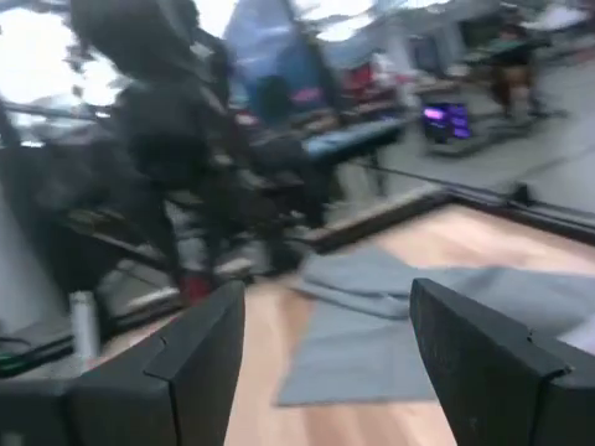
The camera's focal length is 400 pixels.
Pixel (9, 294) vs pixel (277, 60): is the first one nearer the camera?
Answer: no
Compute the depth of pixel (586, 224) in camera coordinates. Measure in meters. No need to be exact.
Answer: 0.5 meters
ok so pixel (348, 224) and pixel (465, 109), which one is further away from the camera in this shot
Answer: pixel (465, 109)
